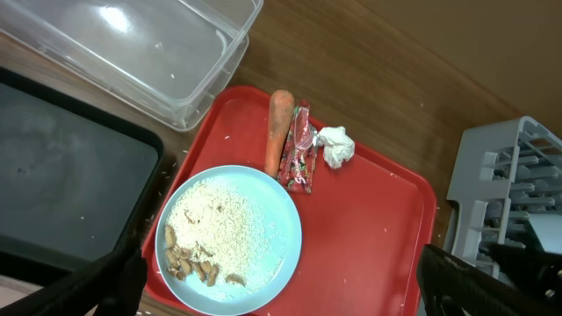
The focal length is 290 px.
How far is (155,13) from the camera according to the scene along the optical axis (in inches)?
15.69

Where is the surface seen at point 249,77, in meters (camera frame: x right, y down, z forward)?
(-0.050, -0.124, 0.435)

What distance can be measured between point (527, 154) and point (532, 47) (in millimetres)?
197

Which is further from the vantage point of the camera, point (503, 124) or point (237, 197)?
point (503, 124)

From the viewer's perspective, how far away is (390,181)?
481 mm

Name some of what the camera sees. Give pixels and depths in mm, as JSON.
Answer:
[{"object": "plate", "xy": [283, 219], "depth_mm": 396}, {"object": "black tray", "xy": [53, 175], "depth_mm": 320}]

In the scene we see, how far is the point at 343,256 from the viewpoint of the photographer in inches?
16.78

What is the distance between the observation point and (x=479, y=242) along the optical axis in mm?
431

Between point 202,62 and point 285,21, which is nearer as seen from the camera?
point 202,62

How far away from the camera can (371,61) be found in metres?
0.521

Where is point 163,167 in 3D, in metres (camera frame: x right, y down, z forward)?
(-0.151, 0.011, 0.364)

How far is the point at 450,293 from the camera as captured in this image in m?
0.078

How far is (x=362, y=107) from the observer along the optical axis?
0.494 metres

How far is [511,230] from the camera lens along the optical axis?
0.507 metres

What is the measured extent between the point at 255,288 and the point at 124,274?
31.6 cm

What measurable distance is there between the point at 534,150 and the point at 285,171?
0.483m

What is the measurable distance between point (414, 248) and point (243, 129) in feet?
1.122

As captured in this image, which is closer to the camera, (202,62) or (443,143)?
(202,62)
